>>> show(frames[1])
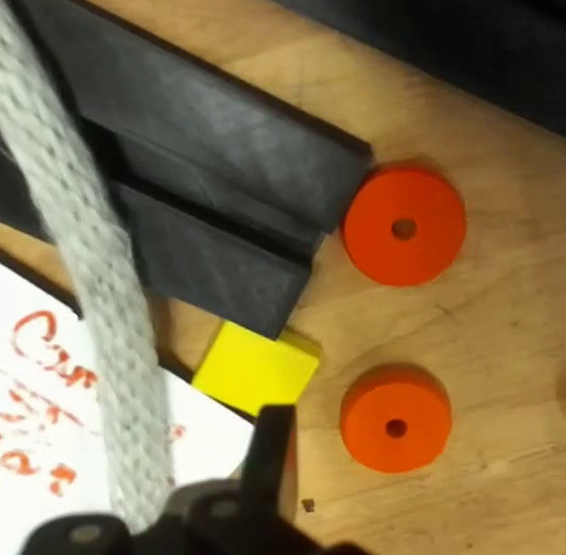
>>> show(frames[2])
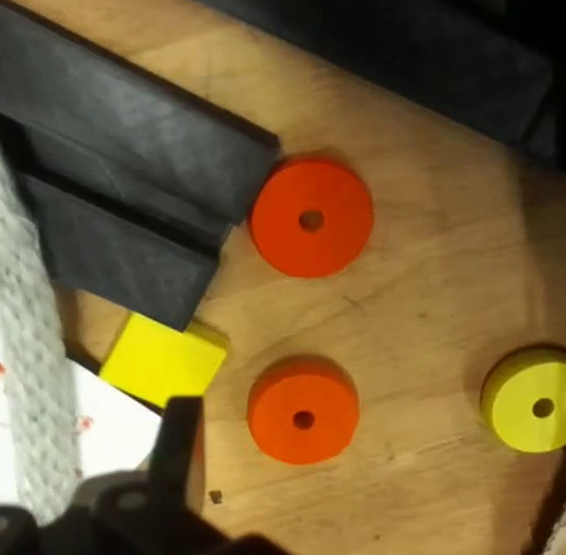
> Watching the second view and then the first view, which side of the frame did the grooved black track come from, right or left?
Left.
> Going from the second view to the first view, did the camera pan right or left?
Left.
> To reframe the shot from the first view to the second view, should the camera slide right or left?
Right.
